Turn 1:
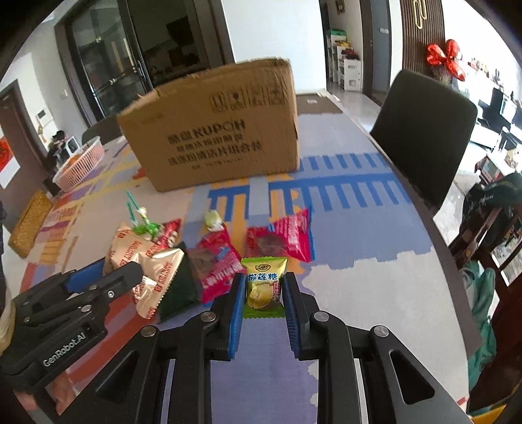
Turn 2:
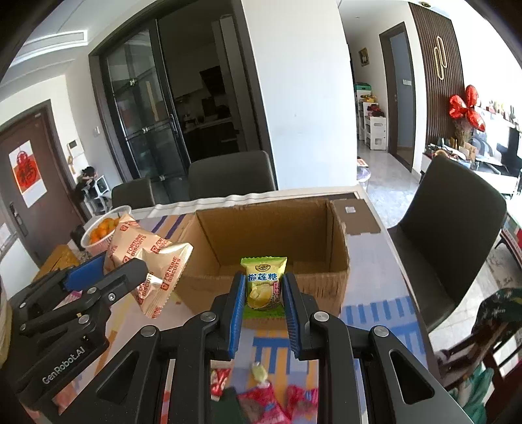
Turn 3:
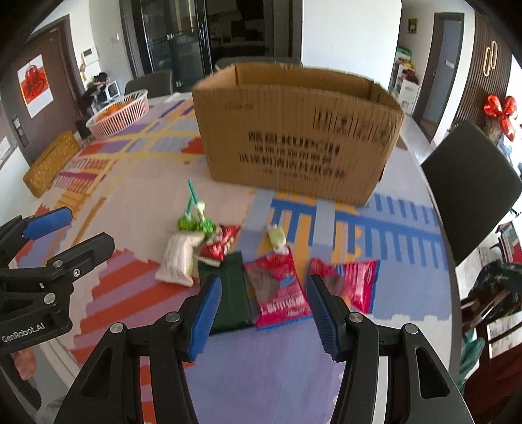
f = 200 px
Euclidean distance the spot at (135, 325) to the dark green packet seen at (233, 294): 12.8 centimeters
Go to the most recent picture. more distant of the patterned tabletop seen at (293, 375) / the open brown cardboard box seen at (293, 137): the open brown cardboard box
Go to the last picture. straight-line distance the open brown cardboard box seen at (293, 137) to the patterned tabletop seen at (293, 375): 24.4 centimeters
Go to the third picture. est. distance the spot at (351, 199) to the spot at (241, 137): 16.5 centimeters
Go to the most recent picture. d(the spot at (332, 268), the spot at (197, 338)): 15.5 centimeters
